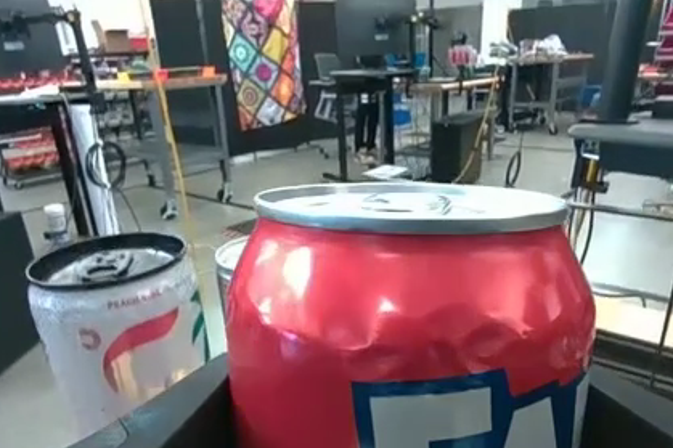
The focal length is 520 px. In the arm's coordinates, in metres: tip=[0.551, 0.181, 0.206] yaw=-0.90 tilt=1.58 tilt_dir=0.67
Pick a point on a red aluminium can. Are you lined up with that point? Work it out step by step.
Red aluminium can: pixel (410, 312)
Where the gripper would land if lowered straight down: (401, 378)
Error right in the image ≈ -0.002 m
Error up in the image ≈ -0.035 m, ignoring height (the point only appears above the landing spot because of the viewpoint)
Image right, in the arm's axes = (cos(yaw), sin(yaw)) = (cos(-0.90), sin(-0.90)) = (0.622, -0.783)
Image up, in the arm's axes = (-sin(yaw), cos(yaw)) = (0.783, 0.622)
Move = error right × image right + error up × image up = -0.002 × (0.622, -0.783) + (-0.035) × (0.783, 0.622) = (-0.029, -0.020) m
Goal = tip + move = (0.551, 0.181) + (-0.029, -0.020) = (0.522, 0.161) m
Distance to move = √((-0.029)² + (-0.020)²) = 0.035 m
Lined up (within 0.02 m)? 0.035 ≥ 0.02, so no
